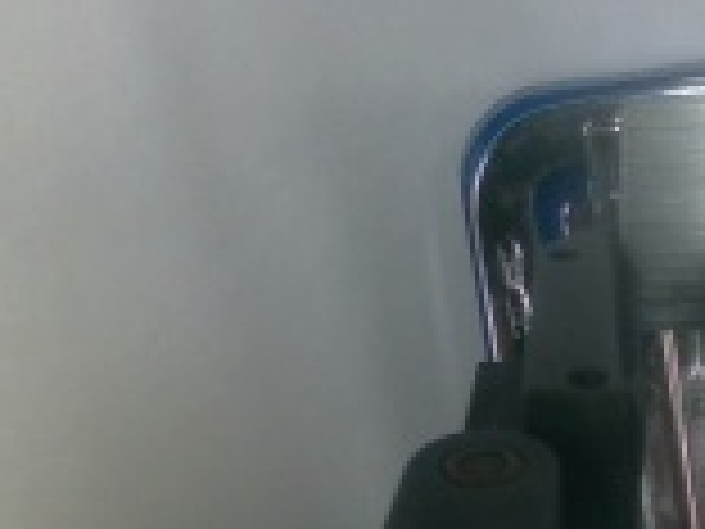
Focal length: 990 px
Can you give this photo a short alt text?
A blurry close-up of a dark gripper in front of a shiny, blue-edged object with a rounded corner, against a plain grey surface.
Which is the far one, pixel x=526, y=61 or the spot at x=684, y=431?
pixel x=526, y=61
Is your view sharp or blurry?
Blurry and rather dim
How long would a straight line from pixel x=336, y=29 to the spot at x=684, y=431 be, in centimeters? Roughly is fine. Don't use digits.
nine centimetres
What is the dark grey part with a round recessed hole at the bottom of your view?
Probably part of your gripper
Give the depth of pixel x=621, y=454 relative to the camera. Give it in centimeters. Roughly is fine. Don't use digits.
seven centimetres
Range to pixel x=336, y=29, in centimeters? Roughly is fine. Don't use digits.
seventeen centimetres
